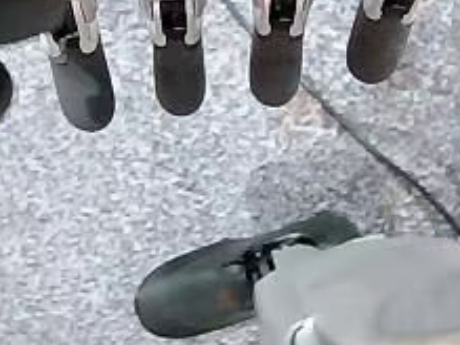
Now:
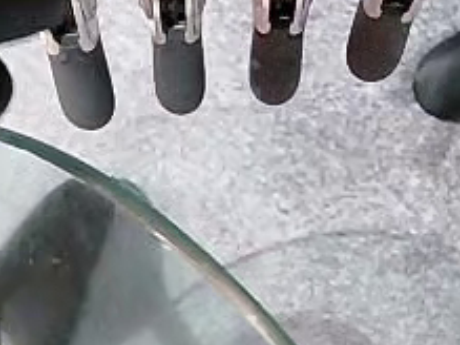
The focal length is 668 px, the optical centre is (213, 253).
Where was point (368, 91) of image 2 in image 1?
[92, 300]
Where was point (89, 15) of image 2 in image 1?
on the gripper
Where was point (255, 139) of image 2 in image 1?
out of view
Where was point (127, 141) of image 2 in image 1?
out of view
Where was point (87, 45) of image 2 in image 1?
on the gripper
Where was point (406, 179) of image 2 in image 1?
out of view
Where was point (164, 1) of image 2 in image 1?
on the gripper
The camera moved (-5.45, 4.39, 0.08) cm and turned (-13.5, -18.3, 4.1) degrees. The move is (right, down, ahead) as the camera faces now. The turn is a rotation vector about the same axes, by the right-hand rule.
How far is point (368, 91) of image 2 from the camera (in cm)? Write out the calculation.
In image 1: (92, 300)
Lens distortion: small
Corrected for the turn = (92, 300) rotated by (13.5, 18.3, -4.1) degrees = (306, 141)
Parallax in x = 306 - 368 = -62 px
Pixels from centre = 306 - 213 = 93 px
Depth = (focal length · move right - pixels from centre · move ahead) / parallax = (668 · (-5.45) - 93 · 0.08) / (-62) = (-3640.6 - 7.44) / (-62) = -3648.04 / (-62) = 58.8 cm
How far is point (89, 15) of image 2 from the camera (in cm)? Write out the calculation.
In image 1: it moves with the camera, so can't triangulate
Depth by eye ≈ 13.5 cm
